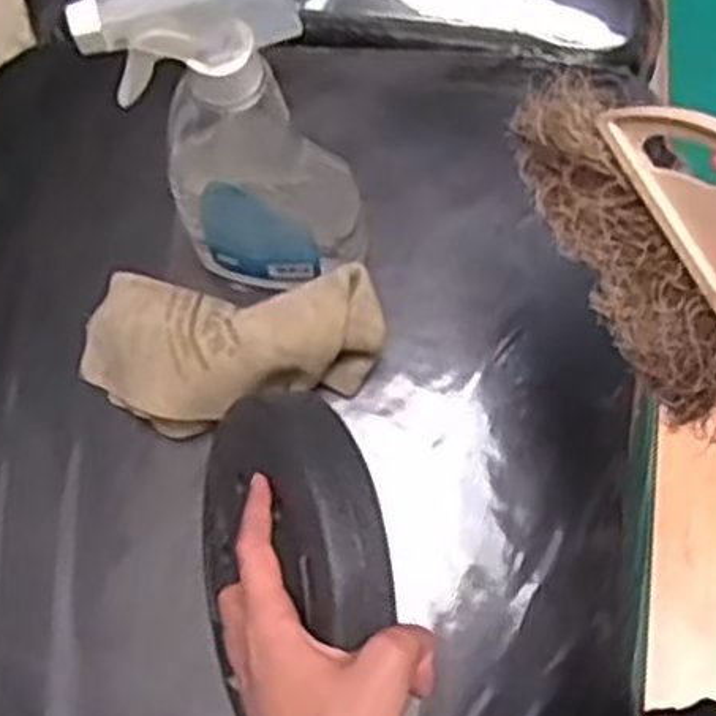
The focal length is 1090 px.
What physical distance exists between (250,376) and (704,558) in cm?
79.8

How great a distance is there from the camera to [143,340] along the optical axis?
1.940ft

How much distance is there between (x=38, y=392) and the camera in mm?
629

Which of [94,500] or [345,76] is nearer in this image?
[94,500]

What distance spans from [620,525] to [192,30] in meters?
0.363

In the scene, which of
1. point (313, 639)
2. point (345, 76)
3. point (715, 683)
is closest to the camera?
point (313, 639)

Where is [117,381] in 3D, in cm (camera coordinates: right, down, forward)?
(-13.2, 1.3, 60.5)

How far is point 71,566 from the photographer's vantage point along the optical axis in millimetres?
582

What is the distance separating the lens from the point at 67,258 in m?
0.650

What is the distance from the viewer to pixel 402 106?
2.297ft

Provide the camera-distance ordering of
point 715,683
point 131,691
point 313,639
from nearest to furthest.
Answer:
1. point 313,639
2. point 131,691
3. point 715,683

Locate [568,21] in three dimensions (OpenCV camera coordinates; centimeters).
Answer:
(16.6, -26.4, 86.9)

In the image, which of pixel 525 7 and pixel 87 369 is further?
pixel 525 7

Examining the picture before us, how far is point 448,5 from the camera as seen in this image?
955mm

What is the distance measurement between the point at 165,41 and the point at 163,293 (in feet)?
0.598

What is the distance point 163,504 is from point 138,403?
0.057 metres

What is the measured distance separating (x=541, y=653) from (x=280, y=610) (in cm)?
22.8

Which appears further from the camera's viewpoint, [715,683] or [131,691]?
[715,683]

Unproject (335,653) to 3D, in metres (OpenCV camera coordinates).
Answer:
(-0.008, 0.110, 0.401)

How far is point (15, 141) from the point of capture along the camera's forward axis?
2.274 ft

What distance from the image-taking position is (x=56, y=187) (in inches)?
26.07

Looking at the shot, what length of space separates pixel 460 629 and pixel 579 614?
0.275ft

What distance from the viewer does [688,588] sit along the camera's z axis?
1.192m
